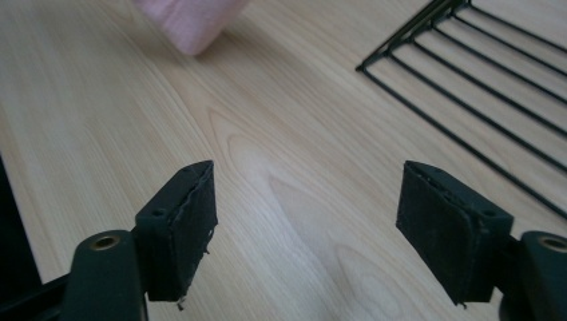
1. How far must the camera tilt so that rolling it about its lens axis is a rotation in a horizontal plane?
32°
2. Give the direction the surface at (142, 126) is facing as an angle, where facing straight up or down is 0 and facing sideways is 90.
0°
